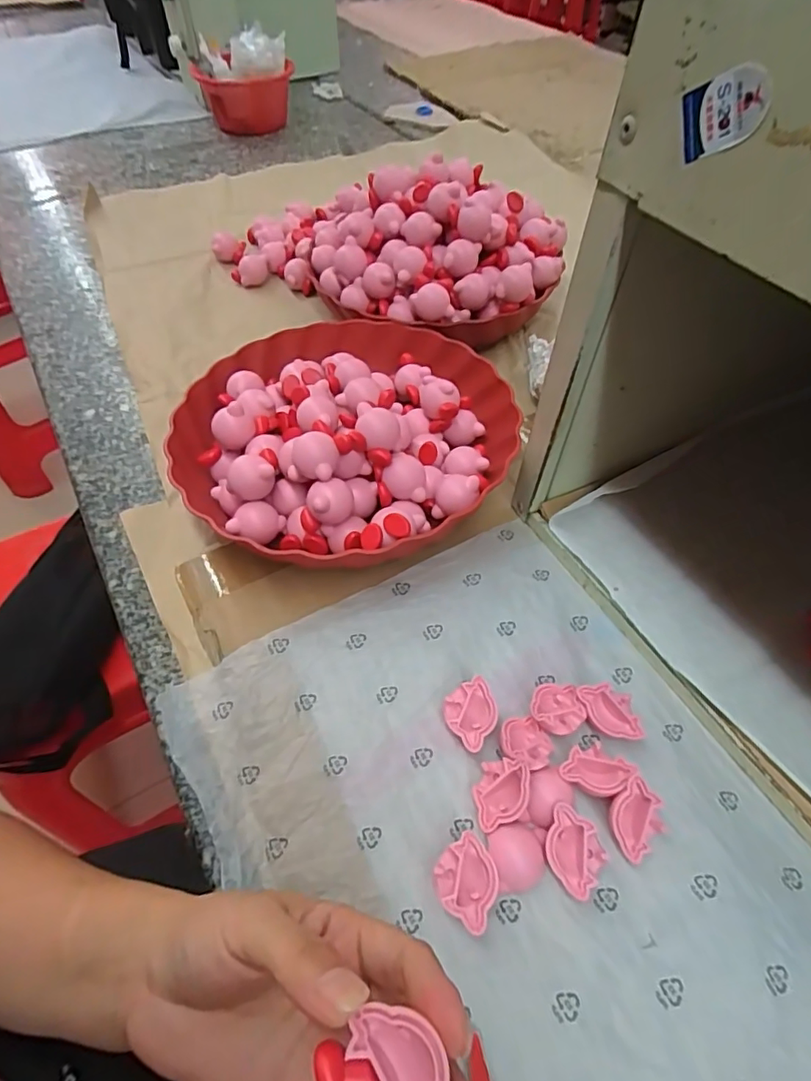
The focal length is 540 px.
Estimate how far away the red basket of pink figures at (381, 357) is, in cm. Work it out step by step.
Edges: (164, 444), (520, 444)
Real span ≈ 25.9 cm
Apparent span = 520 - 164 = 356 px
Depth = focal length * real span / apparent span = 540 * 25.9 / 356 = 39.3 cm
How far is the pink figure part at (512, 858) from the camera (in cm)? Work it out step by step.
Edges: (505, 824), (528, 890)
Real span ≈ 3.3 cm
Apparent span = sqrt((528 - 505)^2 + (890 - 824)^2) = 70 px
Depth = focal length * real span / apparent span = 540 * 3.3 / 70 = 25.5 cm
